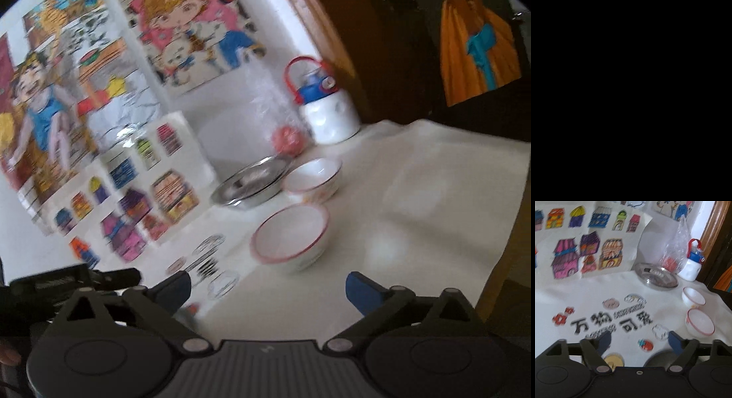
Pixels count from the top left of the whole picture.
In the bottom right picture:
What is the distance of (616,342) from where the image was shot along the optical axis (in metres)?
0.219

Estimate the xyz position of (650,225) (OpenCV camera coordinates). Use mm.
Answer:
(55, -257, 375)

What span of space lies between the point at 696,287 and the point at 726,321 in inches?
8.28

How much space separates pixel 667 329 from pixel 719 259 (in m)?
0.694

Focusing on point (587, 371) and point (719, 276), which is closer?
point (587, 371)

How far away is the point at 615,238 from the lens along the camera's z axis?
1.105ft

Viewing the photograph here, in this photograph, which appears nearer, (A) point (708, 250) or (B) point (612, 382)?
(B) point (612, 382)

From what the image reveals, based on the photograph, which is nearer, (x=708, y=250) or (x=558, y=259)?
(x=558, y=259)

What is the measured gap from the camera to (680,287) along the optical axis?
1.523 feet

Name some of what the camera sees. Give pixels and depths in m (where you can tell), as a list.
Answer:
- steel plate (656, 277): 0.443 m
- clear plastic bag (676, 255)

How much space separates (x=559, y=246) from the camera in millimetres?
242

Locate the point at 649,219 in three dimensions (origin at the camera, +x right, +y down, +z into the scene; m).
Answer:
(0.047, -0.255, 0.332)

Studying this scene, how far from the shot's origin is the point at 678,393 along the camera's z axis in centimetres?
4.0

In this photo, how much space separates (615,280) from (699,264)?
374mm

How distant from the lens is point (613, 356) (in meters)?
0.195

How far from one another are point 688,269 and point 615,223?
14.24 inches

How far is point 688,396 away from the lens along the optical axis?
3.7 cm

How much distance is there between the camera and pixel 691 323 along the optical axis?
0.262 m
